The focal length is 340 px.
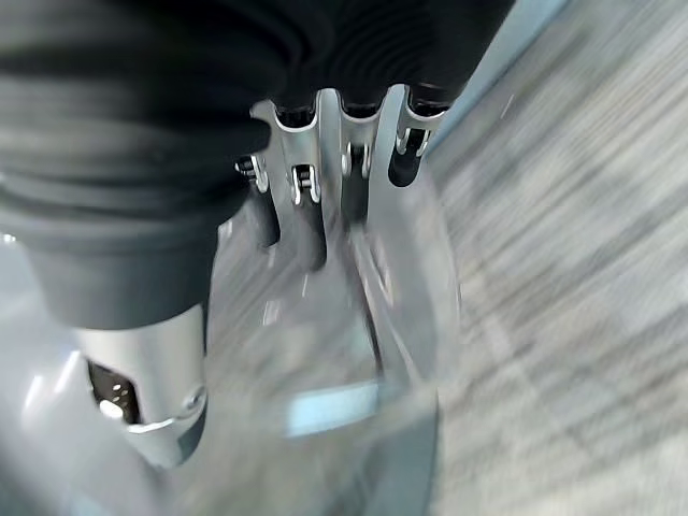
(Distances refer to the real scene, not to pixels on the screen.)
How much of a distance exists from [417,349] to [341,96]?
0.560 metres

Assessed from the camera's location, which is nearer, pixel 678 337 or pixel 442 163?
pixel 678 337

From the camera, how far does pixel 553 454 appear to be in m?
0.501

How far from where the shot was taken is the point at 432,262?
59.7cm

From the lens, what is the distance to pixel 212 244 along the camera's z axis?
74 millimetres

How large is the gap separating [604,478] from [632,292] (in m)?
0.260

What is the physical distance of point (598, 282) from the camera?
18.59 inches

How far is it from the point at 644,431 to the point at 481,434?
0.688 feet

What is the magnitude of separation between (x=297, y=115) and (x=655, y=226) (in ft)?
1.786

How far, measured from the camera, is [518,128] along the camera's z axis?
53.2 centimetres

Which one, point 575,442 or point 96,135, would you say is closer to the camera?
point 96,135

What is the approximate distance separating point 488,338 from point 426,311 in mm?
105

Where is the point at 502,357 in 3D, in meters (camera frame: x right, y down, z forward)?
(0.278, 0.133, 0.539)

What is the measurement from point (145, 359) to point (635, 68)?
0.665m

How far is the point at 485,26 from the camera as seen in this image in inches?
2.82

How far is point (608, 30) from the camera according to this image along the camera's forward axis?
468 millimetres

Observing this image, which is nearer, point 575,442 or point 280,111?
point 280,111

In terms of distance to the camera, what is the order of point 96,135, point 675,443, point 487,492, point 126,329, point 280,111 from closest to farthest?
1. point 96,135
2. point 126,329
3. point 280,111
4. point 675,443
5. point 487,492

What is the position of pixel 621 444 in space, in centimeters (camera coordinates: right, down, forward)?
(39.9, 23.1, 45.5)

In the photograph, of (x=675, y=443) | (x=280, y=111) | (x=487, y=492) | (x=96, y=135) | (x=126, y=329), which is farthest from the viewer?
(x=487, y=492)

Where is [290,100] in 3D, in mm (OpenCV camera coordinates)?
(-10, -46, 91)

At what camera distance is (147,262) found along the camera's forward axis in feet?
0.203

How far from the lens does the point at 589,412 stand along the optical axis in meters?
0.477
